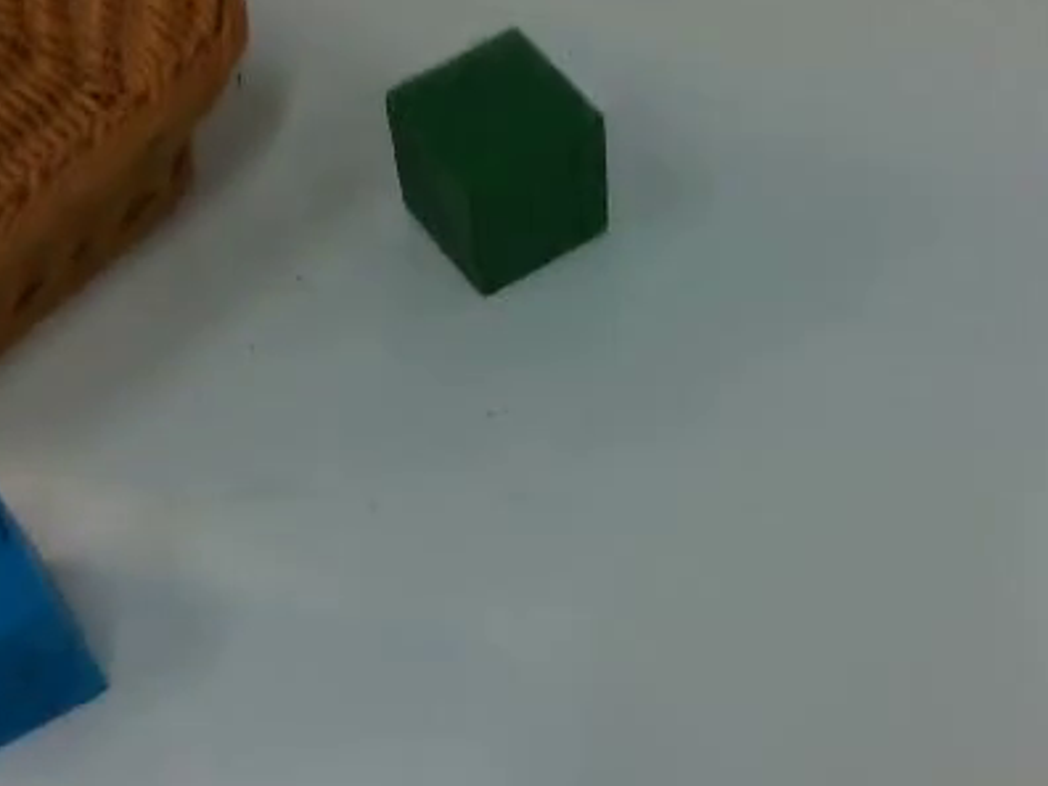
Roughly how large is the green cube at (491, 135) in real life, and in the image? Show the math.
Real size ≈ 6.8 cm
Edge pixels: (452, 59), (555, 259)
Apparent size = √((555 - 452)² + (259 - 59)²) = 225 px
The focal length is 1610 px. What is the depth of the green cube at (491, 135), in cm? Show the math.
Distance from the camera = focal length × real size / apparent size = 1610 × 6.8 / 225 = 48.7 cm
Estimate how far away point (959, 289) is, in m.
0.504
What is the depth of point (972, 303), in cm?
50.1
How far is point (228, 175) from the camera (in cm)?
54.0
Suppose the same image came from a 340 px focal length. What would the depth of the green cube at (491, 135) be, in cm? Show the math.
Distance from the camera = focal length × real size / apparent size = 340 × 6.8 / 225 = 10.3 cm
